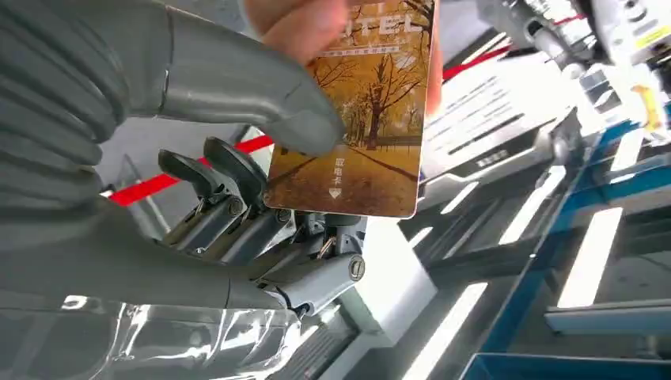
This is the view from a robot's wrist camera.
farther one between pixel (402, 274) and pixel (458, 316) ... pixel (402, 274)
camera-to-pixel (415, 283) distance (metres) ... 3.77
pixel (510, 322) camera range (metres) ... 2.56
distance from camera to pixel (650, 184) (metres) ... 3.41
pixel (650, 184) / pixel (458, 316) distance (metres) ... 2.41
